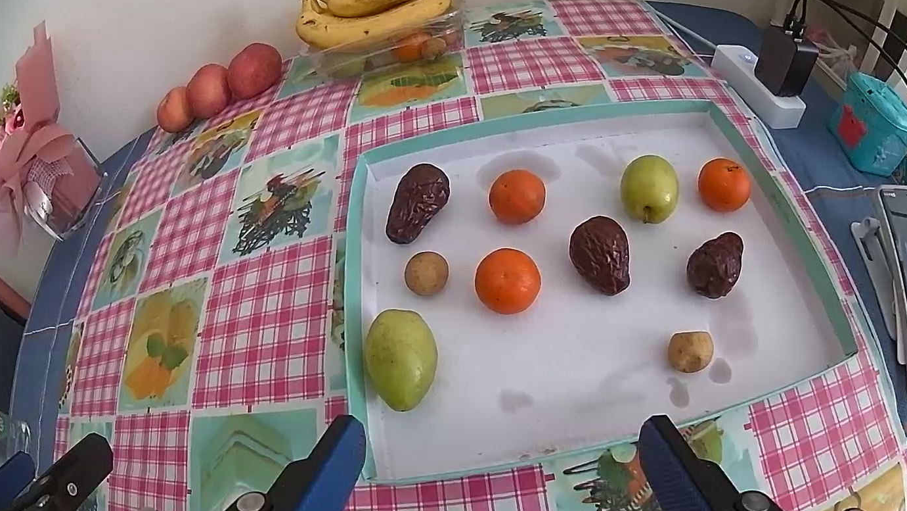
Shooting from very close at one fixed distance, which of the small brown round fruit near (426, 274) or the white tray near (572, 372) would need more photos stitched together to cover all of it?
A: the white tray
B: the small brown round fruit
A: the white tray
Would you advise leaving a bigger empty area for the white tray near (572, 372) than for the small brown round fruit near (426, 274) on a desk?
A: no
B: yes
B: yes
